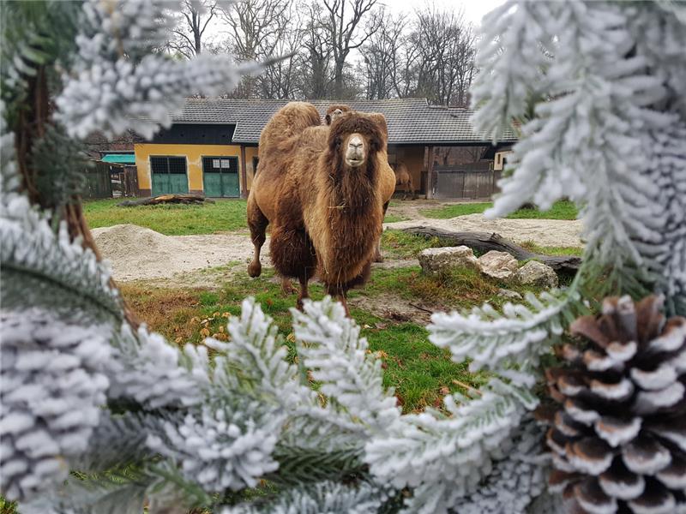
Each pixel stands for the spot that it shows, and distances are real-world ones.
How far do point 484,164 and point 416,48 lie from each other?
16.2m

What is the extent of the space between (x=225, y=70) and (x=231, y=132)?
67.5 feet

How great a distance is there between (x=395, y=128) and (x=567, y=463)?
1959 centimetres

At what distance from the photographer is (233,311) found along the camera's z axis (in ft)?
14.5

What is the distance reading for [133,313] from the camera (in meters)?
0.64

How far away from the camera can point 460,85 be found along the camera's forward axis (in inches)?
1251

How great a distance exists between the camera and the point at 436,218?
1221 cm

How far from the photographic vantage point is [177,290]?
527 cm

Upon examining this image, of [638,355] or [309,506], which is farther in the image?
[309,506]

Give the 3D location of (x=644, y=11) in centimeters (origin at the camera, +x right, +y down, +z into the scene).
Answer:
(32, -26, 46)

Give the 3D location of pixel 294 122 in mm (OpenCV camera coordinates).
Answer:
(-483, -1337, 4336)

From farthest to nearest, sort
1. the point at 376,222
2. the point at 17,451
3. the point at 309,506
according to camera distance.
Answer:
the point at 376,222, the point at 309,506, the point at 17,451

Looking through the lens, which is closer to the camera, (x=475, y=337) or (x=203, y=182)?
(x=475, y=337)

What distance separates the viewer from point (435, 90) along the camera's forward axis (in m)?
31.6

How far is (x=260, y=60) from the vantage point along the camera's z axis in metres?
0.52

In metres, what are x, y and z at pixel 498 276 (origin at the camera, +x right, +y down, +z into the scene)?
(1.89, 0.23, 5.29)

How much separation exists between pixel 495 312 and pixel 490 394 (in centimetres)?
13

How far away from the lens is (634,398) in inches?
18.4

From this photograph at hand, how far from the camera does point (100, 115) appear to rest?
447 mm

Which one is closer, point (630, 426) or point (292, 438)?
point (630, 426)

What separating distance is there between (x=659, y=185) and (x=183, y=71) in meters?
0.54

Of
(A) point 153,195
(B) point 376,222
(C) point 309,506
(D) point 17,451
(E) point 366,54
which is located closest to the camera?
(D) point 17,451

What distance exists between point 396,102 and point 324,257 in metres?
19.3
